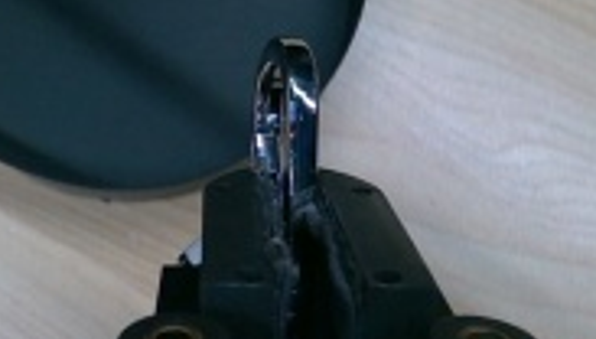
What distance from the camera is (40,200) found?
23.0cm

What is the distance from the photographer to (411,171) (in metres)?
0.246

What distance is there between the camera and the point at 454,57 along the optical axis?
0.255 m

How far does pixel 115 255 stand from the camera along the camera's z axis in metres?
0.230

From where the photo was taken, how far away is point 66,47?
23.8cm

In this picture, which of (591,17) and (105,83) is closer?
(105,83)

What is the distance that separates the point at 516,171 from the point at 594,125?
33 mm

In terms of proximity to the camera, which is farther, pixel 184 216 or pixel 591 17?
pixel 591 17

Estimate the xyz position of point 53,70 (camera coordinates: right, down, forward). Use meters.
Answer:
(-0.084, -0.034, 0.237)

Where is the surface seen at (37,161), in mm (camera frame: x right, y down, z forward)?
(-87, -3, 229)

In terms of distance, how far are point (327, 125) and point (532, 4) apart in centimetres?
8.5

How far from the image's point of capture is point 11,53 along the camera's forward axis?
236 millimetres

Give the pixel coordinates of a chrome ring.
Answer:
(288,109)

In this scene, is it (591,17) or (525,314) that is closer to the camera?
(525,314)

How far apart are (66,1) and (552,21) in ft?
0.557

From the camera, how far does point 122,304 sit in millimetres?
228

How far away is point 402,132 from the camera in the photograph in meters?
0.248
